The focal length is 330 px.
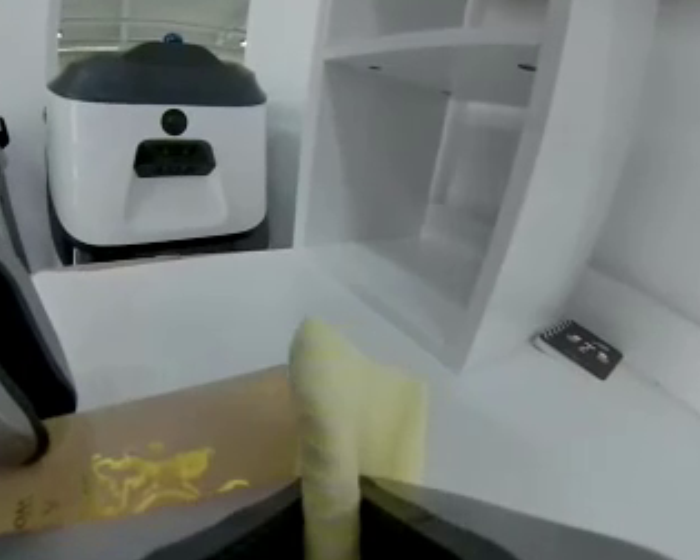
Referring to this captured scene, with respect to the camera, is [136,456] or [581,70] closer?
[136,456]

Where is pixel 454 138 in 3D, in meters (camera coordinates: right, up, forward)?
(0.165, 0.225, 0.507)

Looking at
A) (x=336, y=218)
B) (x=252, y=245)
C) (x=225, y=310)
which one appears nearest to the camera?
(x=225, y=310)

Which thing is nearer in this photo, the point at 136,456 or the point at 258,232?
the point at 136,456

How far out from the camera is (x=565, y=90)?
0.594ft

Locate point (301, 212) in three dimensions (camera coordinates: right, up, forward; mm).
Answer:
(-64, 90, 437)

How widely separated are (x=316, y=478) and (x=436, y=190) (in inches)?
20.89

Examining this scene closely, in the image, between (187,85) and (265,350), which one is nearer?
(265,350)

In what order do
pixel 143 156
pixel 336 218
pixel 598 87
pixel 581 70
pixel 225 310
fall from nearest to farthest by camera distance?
pixel 581 70, pixel 598 87, pixel 225 310, pixel 336 218, pixel 143 156

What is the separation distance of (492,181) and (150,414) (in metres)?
0.501

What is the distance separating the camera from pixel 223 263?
39.5 centimetres

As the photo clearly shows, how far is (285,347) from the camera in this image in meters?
0.265

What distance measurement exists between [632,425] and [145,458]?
0.355m

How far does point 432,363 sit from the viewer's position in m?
0.273

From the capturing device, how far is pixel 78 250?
59.8 cm

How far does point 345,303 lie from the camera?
0.348 metres

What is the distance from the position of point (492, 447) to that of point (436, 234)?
1.315 ft

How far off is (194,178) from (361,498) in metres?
0.746

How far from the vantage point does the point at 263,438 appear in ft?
0.422

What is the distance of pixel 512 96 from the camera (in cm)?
35.6

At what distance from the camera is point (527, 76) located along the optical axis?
254mm

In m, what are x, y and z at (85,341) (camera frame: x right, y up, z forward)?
(-0.217, -0.045, 0.227)

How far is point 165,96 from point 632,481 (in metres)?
0.863
